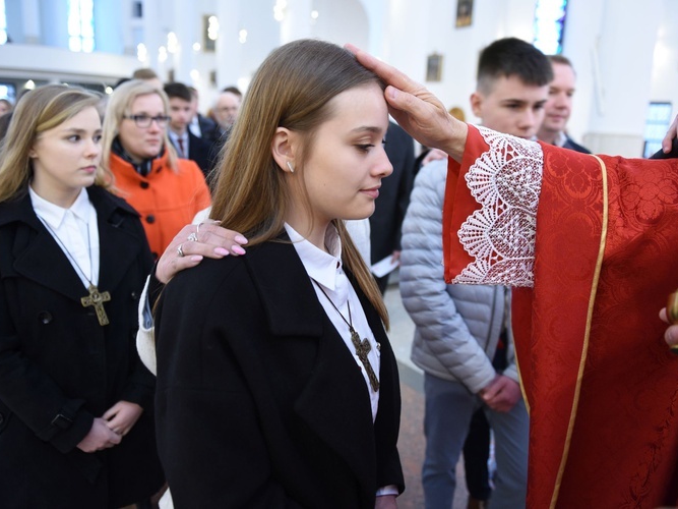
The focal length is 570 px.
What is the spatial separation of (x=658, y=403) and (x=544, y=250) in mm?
450

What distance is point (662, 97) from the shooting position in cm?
1657

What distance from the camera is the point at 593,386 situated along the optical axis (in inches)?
54.1

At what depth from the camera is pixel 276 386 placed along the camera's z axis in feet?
3.96

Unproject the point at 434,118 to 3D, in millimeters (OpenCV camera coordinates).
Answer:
(232, -330, 1383)

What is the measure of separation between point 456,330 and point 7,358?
158 centimetres

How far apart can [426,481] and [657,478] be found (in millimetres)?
1241

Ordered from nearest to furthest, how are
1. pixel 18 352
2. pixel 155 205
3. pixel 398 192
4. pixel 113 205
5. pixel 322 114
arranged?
pixel 322 114 < pixel 18 352 < pixel 113 205 < pixel 155 205 < pixel 398 192

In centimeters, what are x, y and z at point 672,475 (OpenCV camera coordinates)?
(79, 52, 135)

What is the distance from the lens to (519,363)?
1.60 meters

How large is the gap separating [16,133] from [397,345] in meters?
3.33

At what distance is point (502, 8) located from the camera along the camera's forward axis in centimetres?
1376

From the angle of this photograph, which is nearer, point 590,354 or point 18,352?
point 590,354

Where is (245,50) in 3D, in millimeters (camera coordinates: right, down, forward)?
(-3031, -6609, 18483)

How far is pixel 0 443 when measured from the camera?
192 cm

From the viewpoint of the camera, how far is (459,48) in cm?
1433

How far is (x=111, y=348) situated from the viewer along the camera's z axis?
6.89 feet

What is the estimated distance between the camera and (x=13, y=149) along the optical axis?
2144 millimetres

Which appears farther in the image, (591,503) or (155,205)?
(155,205)

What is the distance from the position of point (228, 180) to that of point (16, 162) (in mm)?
1203

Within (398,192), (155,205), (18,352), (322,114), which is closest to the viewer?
(322,114)

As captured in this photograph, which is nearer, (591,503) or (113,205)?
(591,503)

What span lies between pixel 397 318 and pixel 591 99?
9.80 m
